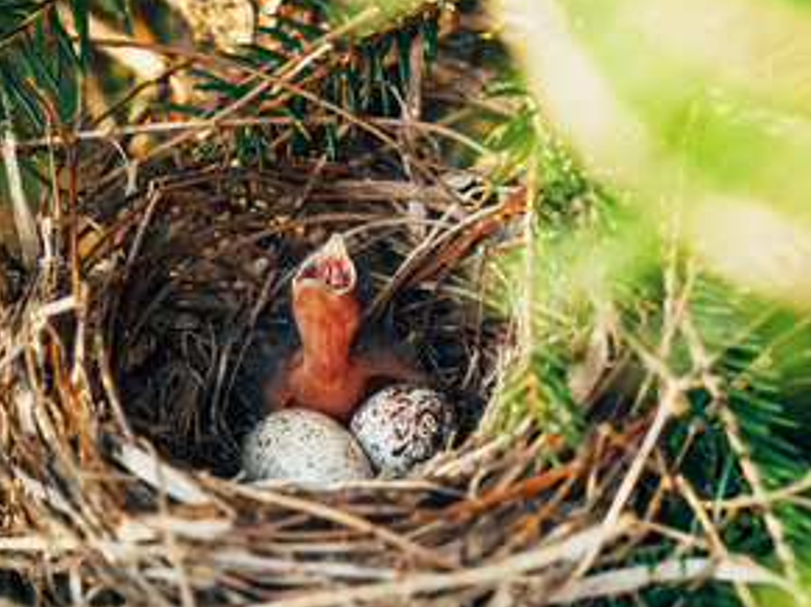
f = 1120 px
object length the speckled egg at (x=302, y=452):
1.8 cm
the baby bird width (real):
2.2 cm
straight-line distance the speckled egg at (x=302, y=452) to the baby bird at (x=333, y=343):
2.1 cm
